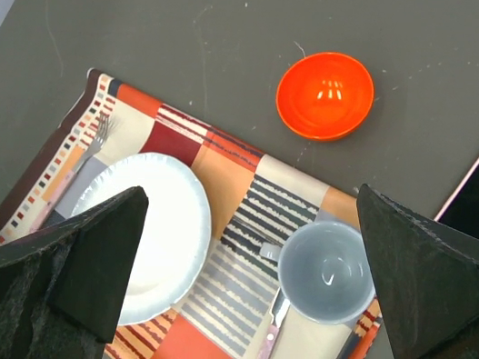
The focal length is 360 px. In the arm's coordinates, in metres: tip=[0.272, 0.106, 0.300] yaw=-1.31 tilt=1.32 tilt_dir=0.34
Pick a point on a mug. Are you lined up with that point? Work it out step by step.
Mug: pixel (326, 283)
Spot straight below the gripper: (324, 263)
Offset right in the image ≈ 0.001 m
Offset up in the image ≈ -0.019 m
Image right, in the arm's axes = (cos(yaw), sin(yaw)) = (cos(-1.31), sin(-1.31)) = (0.258, -0.966)
Image up, in the arm's axes = (-sin(yaw), cos(yaw)) = (0.966, 0.258)
Move = offset right × image right + offset up × image up = 0.001 × (0.258, -0.966) + (-0.019) × (0.966, 0.258) = (-0.018, -0.006) m
New position = tip + move = (0.272, 0.106) + (-0.018, -0.006) = (0.254, 0.100) m
Length of the move = √((-0.018)² + (-0.006)²) = 0.019 m
Lined up (within 0.02 m)? 0.019 < 0.02, so yes
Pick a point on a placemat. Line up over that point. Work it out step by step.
Placemat: pixel (219, 322)
Spot straight below the gripper: (324, 263)
Offset right in the image ≈ -0.127 m
Offset up in the image ≈ -0.058 m
Image right, in the arm's axes = (cos(yaw), sin(yaw)) = (cos(-1.31), sin(-1.31)) = (0.258, -0.966)
Image up, in the arm's axes = (-sin(yaw), cos(yaw)) = (0.966, 0.258)
Move = offset right × image right + offset up × image up = -0.127 × (0.258, -0.966) + (-0.058) × (0.966, 0.258) = (-0.089, 0.108) m
New position = tip + move = (0.272, 0.106) + (-0.089, 0.108) = (0.183, 0.214) m
Length of the move = √((-0.089)² + 0.108²) = 0.140 m
Lined up to begin with (within 0.02 m)? 0.140 ≥ 0.02, so no
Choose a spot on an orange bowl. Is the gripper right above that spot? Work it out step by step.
Orange bowl: pixel (324, 99)
Spot straight below the gripper: (324, 263)
Offset right in the image ≈ 0.016 m
Offset up in the image ≈ 0.192 m
Image right, in the arm's axes = (cos(yaw), sin(yaw)) = (cos(-1.31), sin(-1.31)) = (0.258, -0.966)
Image up, in the arm's axes = (-sin(yaw), cos(yaw)) = (0.966, 0.258)
Move = offset right × image right + offset up × image up = 0.016 × (0.258, -0.966) + 0.192 × (0.966, 0.258) = (0.190, 0.034) m
New position = tip + move = (0.272, 0.106) + (0.190, 0.034) = (0.462, 0.140) m
Length of the move = √(0.190² + 0.034²) = 0.193 m
Lined up (within 0.02 m)? 0.193 ≥ 0.02, so no
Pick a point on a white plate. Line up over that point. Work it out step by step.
White plate: pixel (174, 242)
Spot straight below the gripper: (324, 263)
Offset right in the image ≈ -0.185 m
Offset up in the image ≈ 0.033 m
Image right, in the arm's axes = (cos(yaw), sin(yaw)) = (cos(-1.31), sin(-1.31)) = (0.258, -0.966)
Image up, in the arm's axes = (-sin(yaw), cos(yaw)) = (0.966, 0.258)
Move = offset right × image right + offset up × image up = -0.185 × (0.258, -0.966) + 0.033 × (0.966, 0.258) = (-0.016, 0.187) m
New position = tip + move = (0.272, 0.106) + (-0.016, 0.187) = (0.256, 0.293) m
Length of the move = √((-0.016)² + 0.187²) = 0.188 m
Lined up to begin with (within 0.02 m)? 0.188 ≥ 0.02, so no
